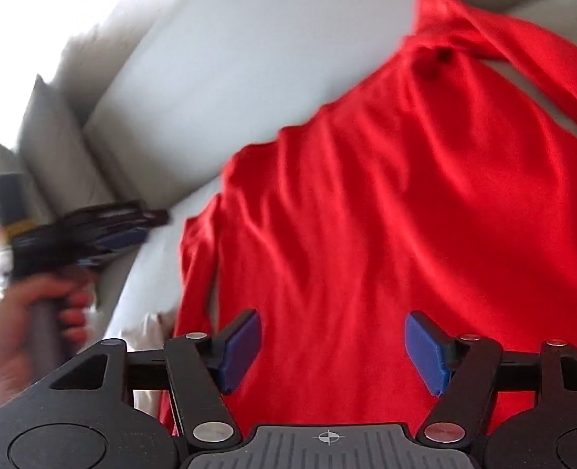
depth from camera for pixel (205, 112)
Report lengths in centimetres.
approximately 60.1 centimetres
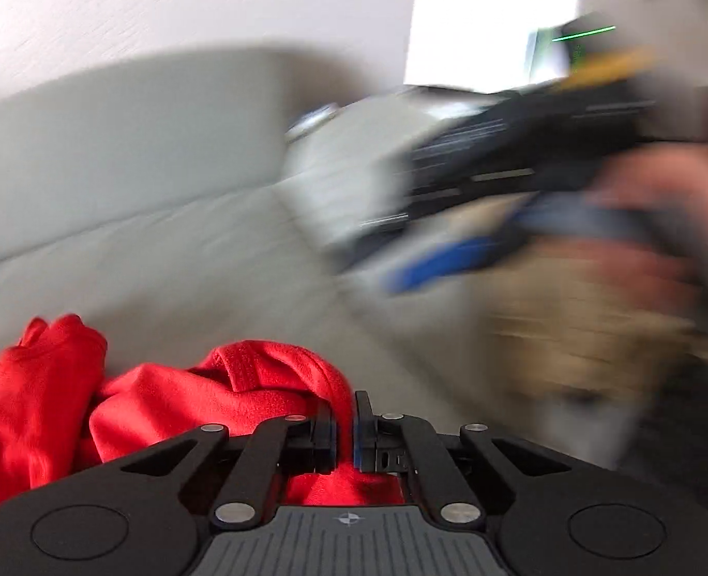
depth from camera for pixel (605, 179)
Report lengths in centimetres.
approximately 14.9 centimetres
